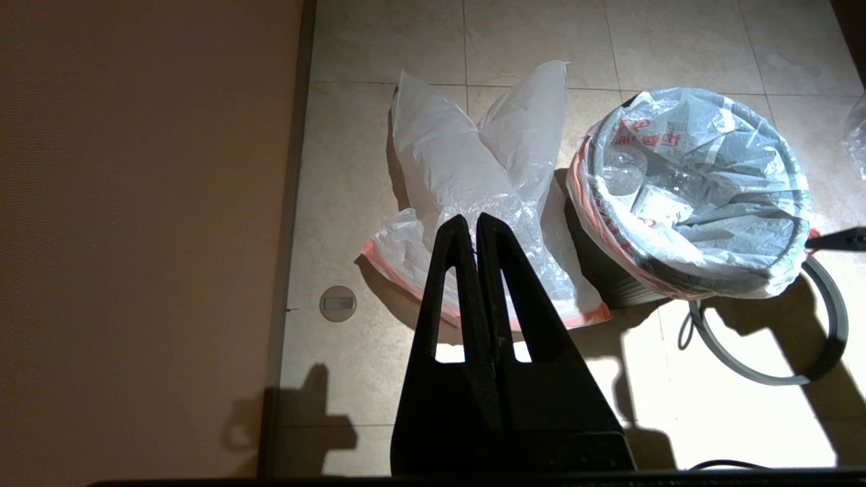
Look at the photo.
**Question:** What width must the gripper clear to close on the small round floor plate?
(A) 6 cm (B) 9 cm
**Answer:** A

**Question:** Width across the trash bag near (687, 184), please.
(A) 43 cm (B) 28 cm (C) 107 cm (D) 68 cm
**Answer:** B

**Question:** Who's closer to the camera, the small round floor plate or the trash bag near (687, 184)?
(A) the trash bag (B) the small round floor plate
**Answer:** A

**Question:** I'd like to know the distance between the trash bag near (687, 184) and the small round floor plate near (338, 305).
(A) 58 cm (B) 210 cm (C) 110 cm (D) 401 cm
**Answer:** A

